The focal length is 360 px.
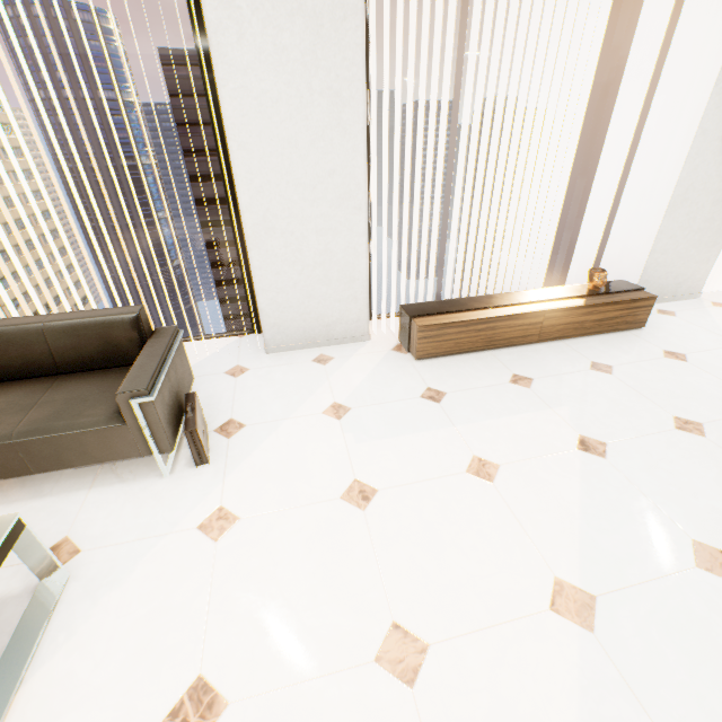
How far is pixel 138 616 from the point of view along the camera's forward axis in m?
1.51

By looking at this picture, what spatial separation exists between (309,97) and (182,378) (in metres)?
2.11

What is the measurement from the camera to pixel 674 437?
91.5 inches

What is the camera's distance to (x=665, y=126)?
345 centimetres

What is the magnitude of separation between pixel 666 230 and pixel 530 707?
14.2 feet

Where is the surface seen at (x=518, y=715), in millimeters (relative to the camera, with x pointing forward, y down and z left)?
(1225, 1204, -534)

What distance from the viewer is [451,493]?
200cm

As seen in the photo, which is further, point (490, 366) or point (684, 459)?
point (490, 366)

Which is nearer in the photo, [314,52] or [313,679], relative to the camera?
[313,679]

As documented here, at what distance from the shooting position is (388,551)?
1728mm

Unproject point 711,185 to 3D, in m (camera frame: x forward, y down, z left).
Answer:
(3.54, -1.72, -3.43)

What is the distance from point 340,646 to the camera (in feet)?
4.61

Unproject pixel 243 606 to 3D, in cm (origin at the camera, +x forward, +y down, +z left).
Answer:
(154, 104, 50)

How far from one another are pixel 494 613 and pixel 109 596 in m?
1.66

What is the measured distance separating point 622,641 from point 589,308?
8.89ft

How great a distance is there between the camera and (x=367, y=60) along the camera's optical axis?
2799 mm

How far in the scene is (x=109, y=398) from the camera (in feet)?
6.81

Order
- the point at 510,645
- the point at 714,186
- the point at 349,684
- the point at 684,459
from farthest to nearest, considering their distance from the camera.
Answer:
the point at 714,186 > the point at 684,459 > the point at 510,645 > the point at 349,684

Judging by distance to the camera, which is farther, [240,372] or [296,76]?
[240,372]

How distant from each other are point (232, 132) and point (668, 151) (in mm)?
3966

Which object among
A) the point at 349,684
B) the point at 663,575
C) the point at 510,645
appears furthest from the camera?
the point at 663,575

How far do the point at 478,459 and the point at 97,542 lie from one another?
82.5 inches

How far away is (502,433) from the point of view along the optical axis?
94.0 inches
